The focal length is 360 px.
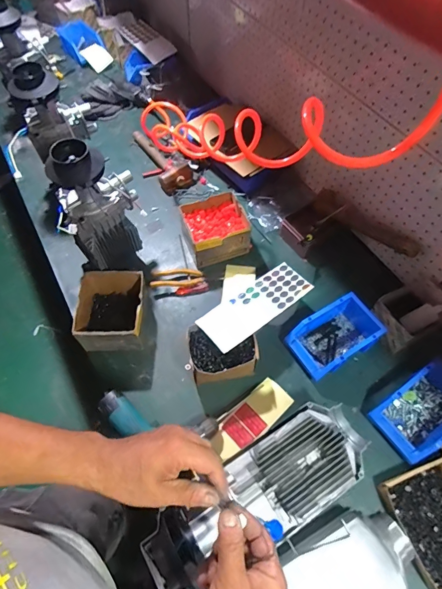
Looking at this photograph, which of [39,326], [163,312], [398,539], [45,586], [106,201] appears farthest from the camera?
[39,326]

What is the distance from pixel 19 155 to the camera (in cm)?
112.2

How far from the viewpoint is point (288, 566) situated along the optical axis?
581 millimetres

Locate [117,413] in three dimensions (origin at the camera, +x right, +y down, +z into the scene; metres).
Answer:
(-0.201, 0.233, 0.708)

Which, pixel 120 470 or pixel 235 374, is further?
pixel 235 374

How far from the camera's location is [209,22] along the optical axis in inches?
48.41

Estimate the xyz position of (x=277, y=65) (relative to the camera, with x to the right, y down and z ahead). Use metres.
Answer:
(0.209, -0.855, 1.349)

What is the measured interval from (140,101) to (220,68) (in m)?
0.312

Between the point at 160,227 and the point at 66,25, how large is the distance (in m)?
1.069

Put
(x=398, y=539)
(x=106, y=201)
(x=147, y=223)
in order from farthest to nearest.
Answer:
(x=147, y=223), (x=106, y=201), (x=398, y=539)

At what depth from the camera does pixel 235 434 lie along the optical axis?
728 mm

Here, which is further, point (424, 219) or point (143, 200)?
point (143, 200)

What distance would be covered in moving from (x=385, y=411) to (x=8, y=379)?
4.838 ft

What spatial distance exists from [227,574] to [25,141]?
1.256 meters

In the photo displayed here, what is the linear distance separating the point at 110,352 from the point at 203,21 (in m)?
1.170

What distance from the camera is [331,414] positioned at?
0.633 m

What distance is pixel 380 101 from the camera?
1223 mm

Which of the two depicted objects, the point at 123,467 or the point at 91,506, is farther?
the point at 91,506

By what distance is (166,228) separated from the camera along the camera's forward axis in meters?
0.999

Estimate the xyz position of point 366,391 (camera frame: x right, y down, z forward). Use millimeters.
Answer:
(314, 210, 781)

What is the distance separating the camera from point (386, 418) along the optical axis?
72.7 centimetres

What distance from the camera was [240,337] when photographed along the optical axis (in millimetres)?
734

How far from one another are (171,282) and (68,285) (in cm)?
27.0
